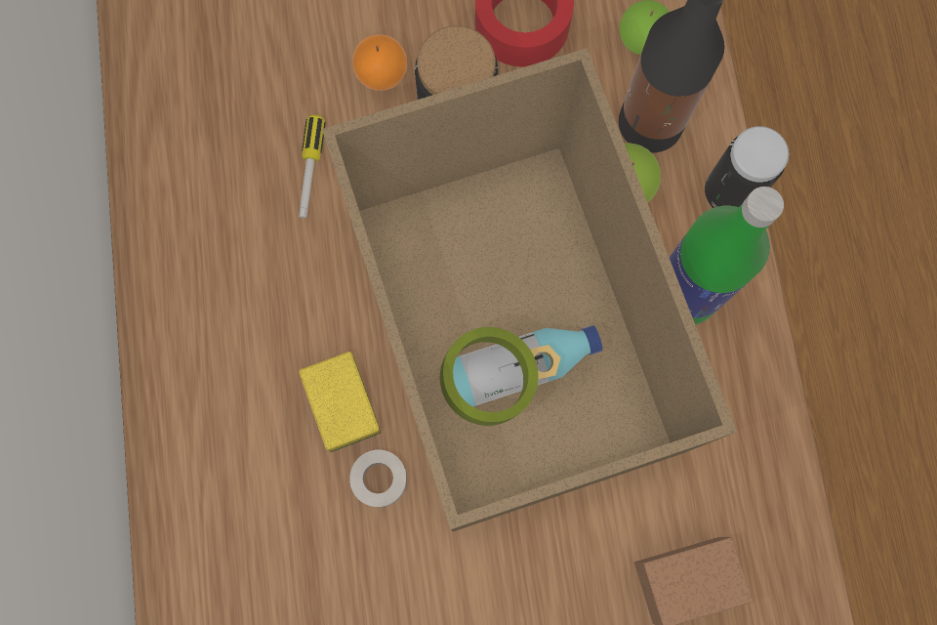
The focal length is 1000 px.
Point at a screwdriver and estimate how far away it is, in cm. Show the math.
Location: (310, 155)
Opposite edges: (302, 217), (316, 115)
Span in pixels = √((316 − 302)² + (217 − 115)²) = 103 px
Real span ≈ 11.9 cm
Distance from the camera = focal length × real span ÷ span in pixels = 1000 × 11.9 ÷ 103 = 115.5 cm
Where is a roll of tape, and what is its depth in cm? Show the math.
Location: (515, 350)
Opposite edges: (454, 411), (523, 342)
Span in pixels = √((523 − 454)² + (411 − 342)²) = 98 px
Real span ≈ 9.9 cm
Distance from the camera = focal length × real span ÷ span in pixels = 1000 × 9.9 ÷ 98 = 101.0 cm
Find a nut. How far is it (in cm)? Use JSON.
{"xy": [552, 358], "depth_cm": 102.2}
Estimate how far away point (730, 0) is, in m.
2.081
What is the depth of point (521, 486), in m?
1.063
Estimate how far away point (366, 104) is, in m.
1.163
